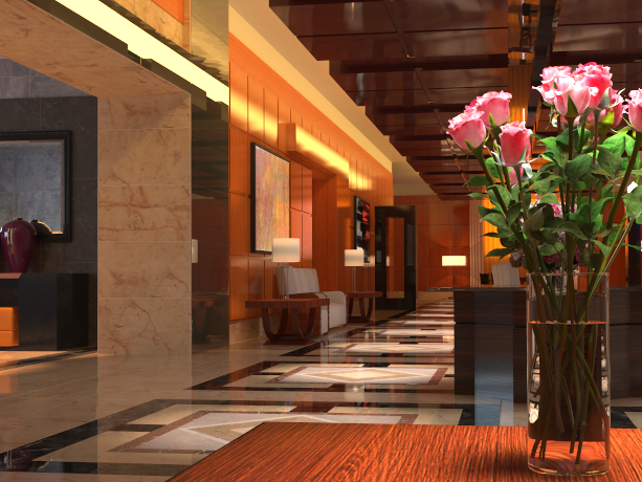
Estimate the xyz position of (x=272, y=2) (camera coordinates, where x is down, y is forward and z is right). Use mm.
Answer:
(-2174, 8553, -436)

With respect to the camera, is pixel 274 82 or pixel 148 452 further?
pixel 274 82

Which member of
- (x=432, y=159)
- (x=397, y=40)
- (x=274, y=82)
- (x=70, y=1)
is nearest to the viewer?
(x=70, y=1)

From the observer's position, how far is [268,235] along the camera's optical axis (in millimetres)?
12941

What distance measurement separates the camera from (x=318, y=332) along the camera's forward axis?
12.1m

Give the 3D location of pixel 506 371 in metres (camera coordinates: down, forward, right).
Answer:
(0.86, 6.04, 1.22)

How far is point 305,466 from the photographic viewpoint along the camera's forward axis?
4.55 ft

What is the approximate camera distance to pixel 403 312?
20.4 m

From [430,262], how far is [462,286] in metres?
27.6

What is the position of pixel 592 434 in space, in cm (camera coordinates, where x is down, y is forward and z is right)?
(27, 128, 38)

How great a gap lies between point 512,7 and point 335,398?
7.07 m

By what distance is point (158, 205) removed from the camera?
992 cm

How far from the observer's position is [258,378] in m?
7.45

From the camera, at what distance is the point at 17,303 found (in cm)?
1134

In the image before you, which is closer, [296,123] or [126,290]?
[126,290]

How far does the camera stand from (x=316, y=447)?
5.04ft

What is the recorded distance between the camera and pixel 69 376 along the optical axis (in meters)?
7.74

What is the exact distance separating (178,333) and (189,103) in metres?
2.43

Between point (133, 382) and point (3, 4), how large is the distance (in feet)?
9.57

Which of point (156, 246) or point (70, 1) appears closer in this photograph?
point (70, 1)

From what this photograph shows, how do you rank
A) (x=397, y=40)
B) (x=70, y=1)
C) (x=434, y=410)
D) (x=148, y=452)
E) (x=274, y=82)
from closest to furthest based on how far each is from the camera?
(x=148, y=452) → (x=434, y=410) → (x=70, y=1) → (x=397, y=40) → (x=274, y=82)

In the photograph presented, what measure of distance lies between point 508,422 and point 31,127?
810 centimetres

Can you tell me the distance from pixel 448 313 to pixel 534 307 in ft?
61.0
